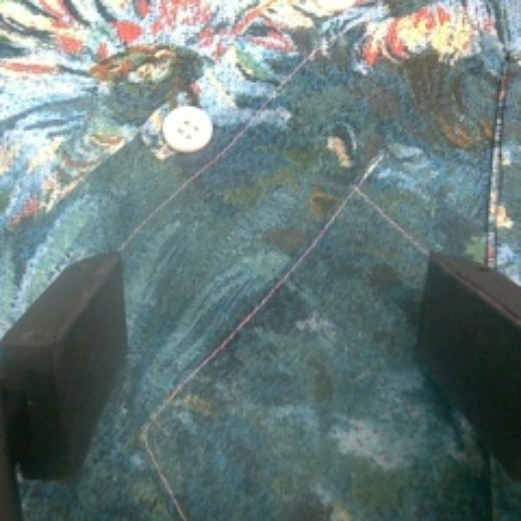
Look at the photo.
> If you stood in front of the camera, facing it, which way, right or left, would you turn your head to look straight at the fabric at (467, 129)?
Left.
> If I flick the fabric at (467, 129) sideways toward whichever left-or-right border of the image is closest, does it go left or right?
Right.
